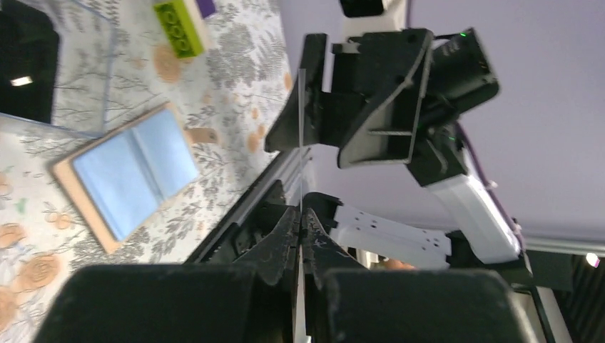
What's the depth to pixel 357,99? Measure in inches. Answer: 10.6 inches
which is deeper pixel 178,324 or pixel 504,251 Answer: pixel 504,251
Which is closest to the camera between pixel 574,143 and pixel 359,156? Answer: pixel 359,156
Distance of pixel 345,280 from the lens? Measure in inches. Answer: 1.3 inches
For this image, determine the depth of pixel 129,318. Measure in inches. Answer: 1.2 inches
